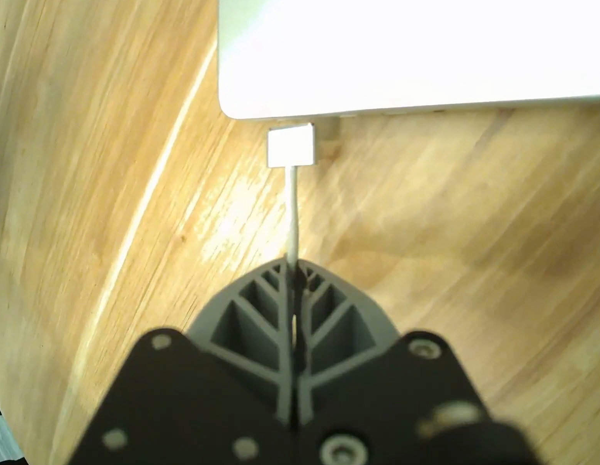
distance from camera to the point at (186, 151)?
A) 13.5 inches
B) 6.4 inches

B

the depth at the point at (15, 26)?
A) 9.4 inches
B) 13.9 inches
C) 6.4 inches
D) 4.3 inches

A

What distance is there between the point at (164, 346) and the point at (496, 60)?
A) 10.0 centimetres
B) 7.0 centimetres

A

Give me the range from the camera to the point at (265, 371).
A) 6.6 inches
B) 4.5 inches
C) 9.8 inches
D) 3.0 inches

D

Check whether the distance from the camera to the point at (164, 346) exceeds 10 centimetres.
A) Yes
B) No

B

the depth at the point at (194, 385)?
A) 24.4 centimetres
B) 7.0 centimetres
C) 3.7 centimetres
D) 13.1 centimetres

B

